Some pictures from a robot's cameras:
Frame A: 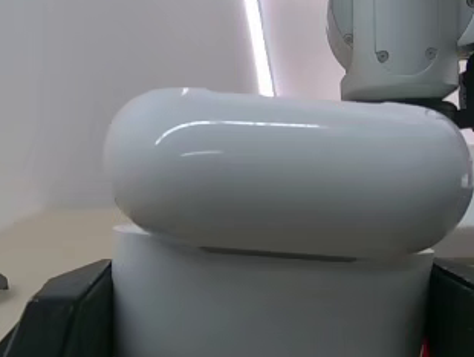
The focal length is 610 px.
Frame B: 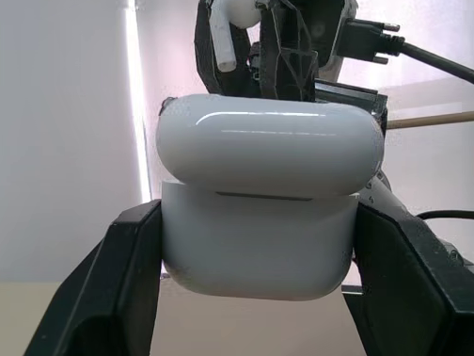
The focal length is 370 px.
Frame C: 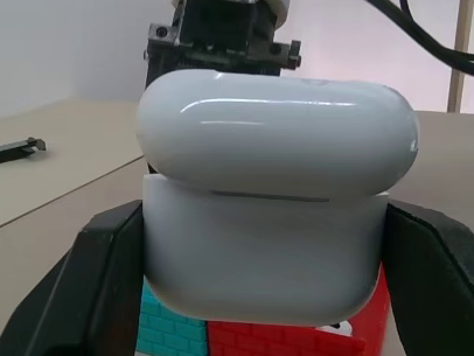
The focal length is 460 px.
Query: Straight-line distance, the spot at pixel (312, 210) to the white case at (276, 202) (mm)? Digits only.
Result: 7
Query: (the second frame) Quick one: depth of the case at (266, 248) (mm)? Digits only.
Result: 89
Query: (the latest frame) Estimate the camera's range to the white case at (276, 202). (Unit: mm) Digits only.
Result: 90
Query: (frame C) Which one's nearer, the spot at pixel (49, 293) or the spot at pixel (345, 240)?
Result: spot at pixel (49, 293)
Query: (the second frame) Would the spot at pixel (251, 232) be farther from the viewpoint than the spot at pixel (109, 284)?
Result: yes
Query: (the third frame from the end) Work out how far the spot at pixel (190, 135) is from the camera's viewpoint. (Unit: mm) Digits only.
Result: 80
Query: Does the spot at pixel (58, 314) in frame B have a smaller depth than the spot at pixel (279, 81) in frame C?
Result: yes
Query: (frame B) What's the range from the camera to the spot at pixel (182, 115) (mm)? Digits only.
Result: 78
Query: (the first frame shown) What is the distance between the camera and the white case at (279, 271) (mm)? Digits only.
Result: 89
